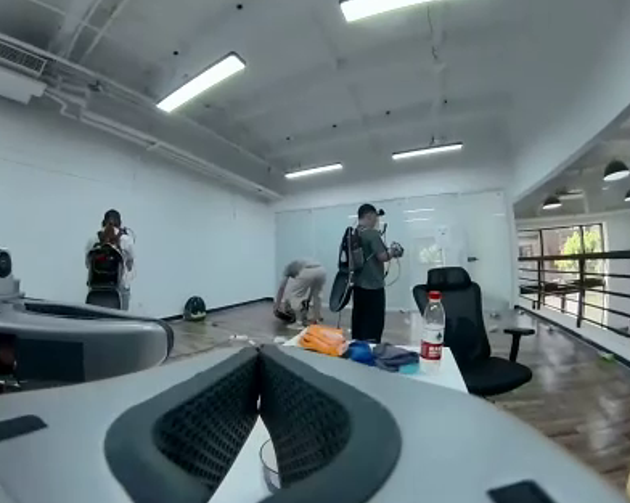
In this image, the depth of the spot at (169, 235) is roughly 383.6 cm.
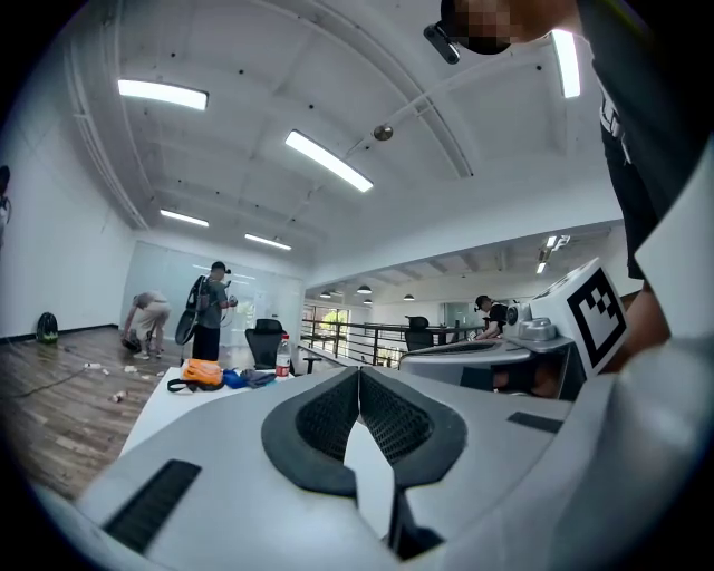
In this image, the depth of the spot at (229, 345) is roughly 398.4 cm.
